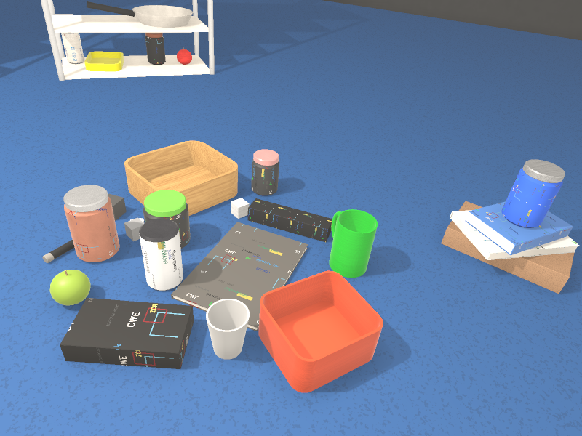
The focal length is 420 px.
Question: Does the cup seen at (228, 320) lie beyond 40 inches of the camera?
Answer: Nope.

Question: Does pixel (72, 64) lie beyond 30 inches of the camera?
Answer: Yep.

Question: Does the can seen at (161, 253) lie beyond 50 inches of the camera?
Answer: Nope.

Question: Does the box seen at (290, 219) lie beyond 20 inches of the camera?
Answer: Yep.

